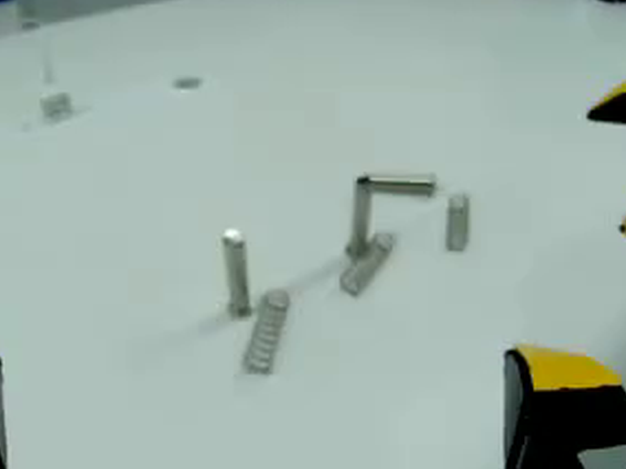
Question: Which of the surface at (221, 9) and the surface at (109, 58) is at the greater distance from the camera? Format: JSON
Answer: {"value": "surface at (221, 9)"}

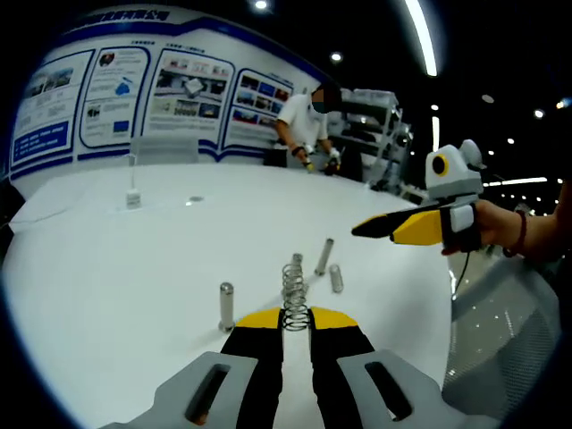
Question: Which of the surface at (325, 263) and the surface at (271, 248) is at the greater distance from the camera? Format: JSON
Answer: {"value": "surface at (271, 248)"}

